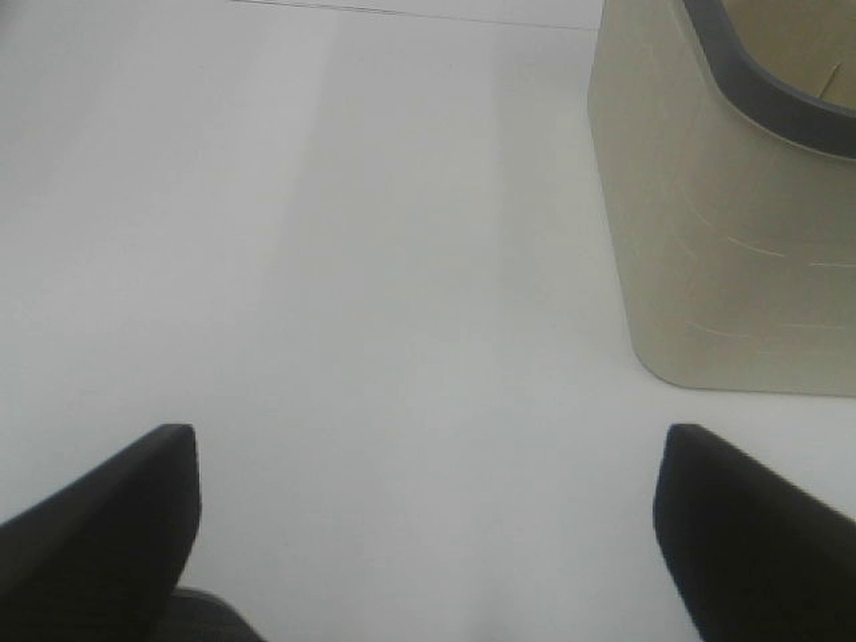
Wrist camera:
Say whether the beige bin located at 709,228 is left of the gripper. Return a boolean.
false

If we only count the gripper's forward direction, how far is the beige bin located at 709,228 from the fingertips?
0.197 m

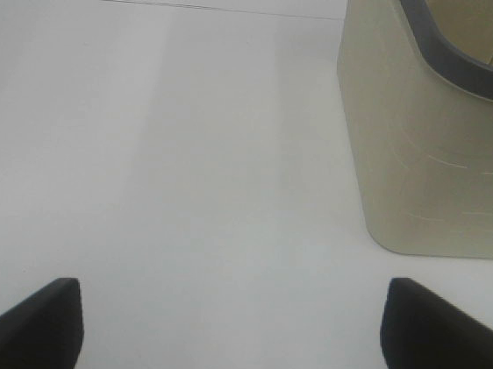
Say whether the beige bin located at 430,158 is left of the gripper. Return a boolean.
false

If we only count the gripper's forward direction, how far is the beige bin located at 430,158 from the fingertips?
0.190 m

